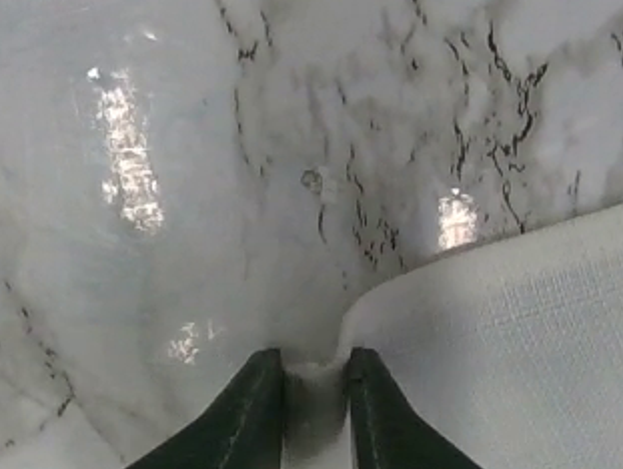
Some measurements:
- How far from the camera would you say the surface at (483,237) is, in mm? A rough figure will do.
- It's about 142 mm away.
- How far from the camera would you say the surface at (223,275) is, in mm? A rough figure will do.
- It's about 146 mm away.
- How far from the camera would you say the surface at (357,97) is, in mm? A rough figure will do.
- It's about 133 mm away.
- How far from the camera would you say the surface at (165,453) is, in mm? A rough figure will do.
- It's about 94 mm away.
